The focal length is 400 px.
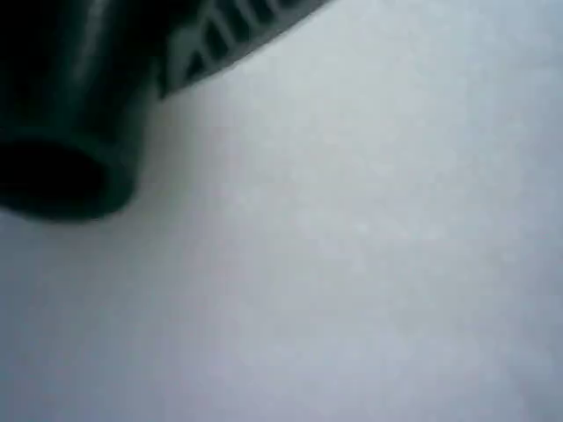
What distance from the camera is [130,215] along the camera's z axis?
0.127m

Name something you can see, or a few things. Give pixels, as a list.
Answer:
- black sleeve (66, 168)

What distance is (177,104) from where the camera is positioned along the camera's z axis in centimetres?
11.5

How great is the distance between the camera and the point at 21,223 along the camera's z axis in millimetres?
126
